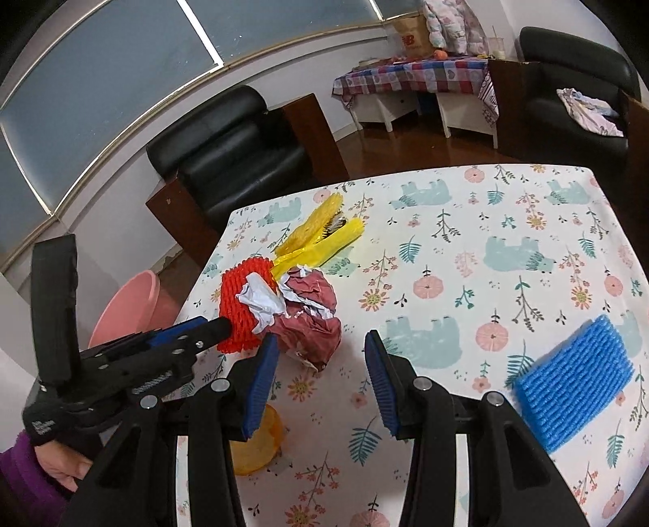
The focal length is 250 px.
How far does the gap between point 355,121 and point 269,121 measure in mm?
1096

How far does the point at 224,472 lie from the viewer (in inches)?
1.70

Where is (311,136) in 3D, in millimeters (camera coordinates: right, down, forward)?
(-57, -653, 1040)

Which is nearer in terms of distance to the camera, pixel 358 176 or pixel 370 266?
pixel 370 266

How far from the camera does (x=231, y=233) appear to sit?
34.1 cm

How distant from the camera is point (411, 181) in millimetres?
252

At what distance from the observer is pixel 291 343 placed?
0.16 meters

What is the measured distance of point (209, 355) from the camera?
217 millimetres

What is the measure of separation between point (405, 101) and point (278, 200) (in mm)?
1911

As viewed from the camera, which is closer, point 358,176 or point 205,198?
point 205,198

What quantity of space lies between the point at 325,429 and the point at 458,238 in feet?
0.59

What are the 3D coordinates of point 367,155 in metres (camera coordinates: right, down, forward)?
(0.289, -0.794, 1.498)

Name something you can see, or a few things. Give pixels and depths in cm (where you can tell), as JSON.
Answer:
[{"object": "blue net sleeve", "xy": [576, 381]}, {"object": "orange cup", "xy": [260, 446], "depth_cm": 12.9}]

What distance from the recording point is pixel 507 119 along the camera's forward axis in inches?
30.78

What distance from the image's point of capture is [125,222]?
1.33 m

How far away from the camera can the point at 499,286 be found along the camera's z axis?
0.487ft

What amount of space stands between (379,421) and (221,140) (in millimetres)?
1556

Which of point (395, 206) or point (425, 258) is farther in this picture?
point (395, 206)
